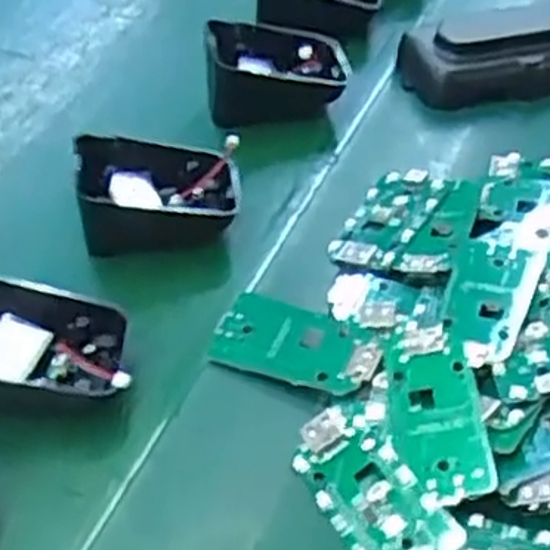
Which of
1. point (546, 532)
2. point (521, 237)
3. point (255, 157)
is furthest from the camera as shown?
point (255, 157)

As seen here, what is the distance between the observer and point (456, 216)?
0.399 m

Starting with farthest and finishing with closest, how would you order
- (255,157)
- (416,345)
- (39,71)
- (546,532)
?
(39,71)
(255,157)
(416,345)
(546,532)

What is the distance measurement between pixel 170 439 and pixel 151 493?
0.022 meters

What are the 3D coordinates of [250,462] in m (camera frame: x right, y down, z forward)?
(-0.008, 0.065, 0.328)

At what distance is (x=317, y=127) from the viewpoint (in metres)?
0.477

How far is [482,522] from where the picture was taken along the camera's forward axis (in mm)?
310

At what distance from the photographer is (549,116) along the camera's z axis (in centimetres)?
46.2

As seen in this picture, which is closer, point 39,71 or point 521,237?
point 521,237

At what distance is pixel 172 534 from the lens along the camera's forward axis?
1.023ft

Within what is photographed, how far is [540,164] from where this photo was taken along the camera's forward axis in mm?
433

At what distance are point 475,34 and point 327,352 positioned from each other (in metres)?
0.196

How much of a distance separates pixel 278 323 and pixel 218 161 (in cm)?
9.2

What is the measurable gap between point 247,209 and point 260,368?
10.1cm

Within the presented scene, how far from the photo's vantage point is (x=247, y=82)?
0.443 metres

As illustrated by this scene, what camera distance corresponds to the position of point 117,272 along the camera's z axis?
39.8 cm

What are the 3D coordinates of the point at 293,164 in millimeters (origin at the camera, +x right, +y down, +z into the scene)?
(9, -53, 455)

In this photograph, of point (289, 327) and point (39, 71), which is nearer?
point (289, 327)

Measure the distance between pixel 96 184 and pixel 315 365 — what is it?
125 mm

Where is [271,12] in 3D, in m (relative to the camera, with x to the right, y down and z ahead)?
(-0.002, -0.137, 0.498)

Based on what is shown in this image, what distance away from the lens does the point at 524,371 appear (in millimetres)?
333

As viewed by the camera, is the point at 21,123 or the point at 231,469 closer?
the point at 231,469

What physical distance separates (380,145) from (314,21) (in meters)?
0.093
